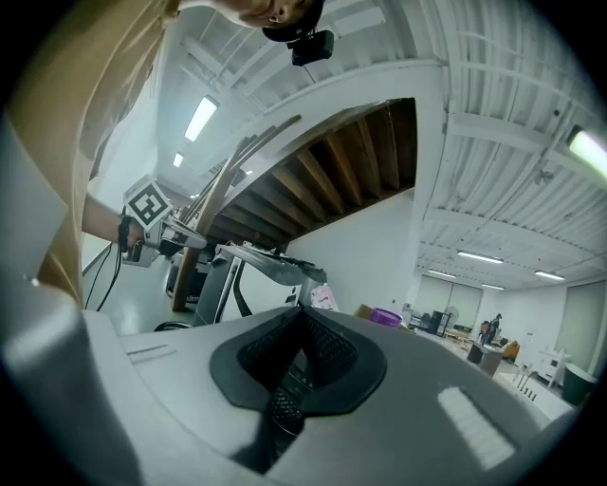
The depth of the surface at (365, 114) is 0.8 m.
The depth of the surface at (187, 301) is 1.5 m.
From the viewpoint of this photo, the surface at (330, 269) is 1.9 m away.
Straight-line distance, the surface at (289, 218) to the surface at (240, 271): 1.3 m.
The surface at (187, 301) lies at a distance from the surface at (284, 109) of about 2.5 m.
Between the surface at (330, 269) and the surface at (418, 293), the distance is 5.5 m.
